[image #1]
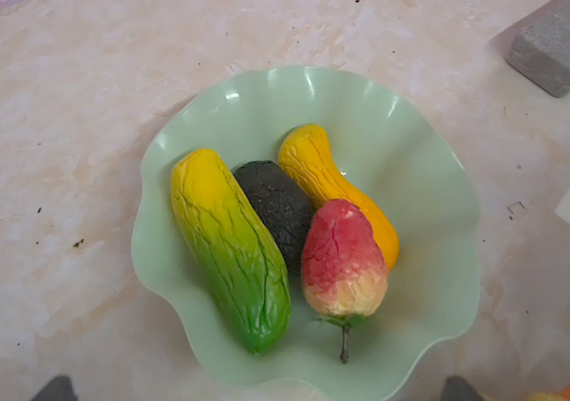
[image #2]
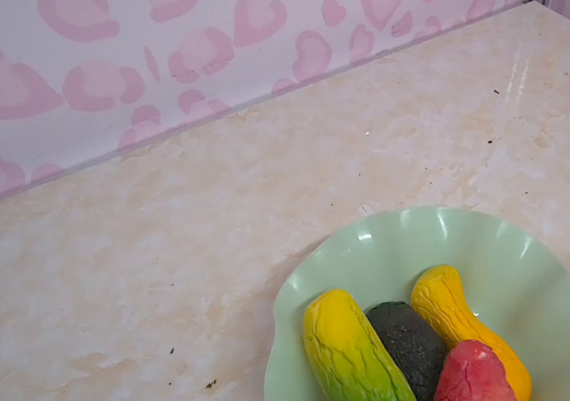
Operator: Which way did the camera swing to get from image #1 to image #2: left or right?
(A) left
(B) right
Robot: A
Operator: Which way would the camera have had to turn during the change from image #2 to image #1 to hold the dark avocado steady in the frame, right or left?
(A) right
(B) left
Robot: B
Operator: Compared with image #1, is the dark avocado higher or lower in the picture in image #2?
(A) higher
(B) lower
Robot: B
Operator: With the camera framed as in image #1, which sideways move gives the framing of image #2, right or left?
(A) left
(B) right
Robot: A
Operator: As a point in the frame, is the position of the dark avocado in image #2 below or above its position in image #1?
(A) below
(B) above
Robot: A
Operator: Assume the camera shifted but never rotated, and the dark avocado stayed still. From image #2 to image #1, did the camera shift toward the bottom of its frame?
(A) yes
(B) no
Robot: A
